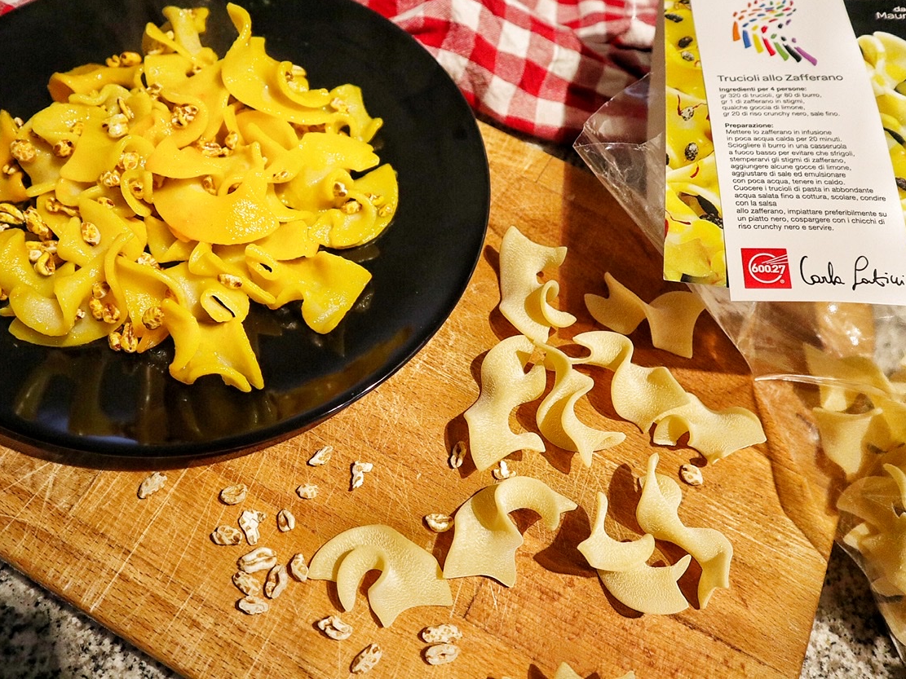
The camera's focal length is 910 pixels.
### Estimate the distance from the camera to the yellow saffron pasta at (175, 199).
A: 326 millimetres
B: 159 millimetres
C: 228 millimetres
D: 111 millimetres
A

### does the spot at (99, 362) exceed 800 millimetres in distance from the camera
A: No
B: Yes
A

### Please tell me the depth of the uncooked pale pasta piece at (682, 536) as seen from the camera.
A: 311 millimetres
B: 100 millimetres
C: 550 millimetres
D: 176 millimetres
A

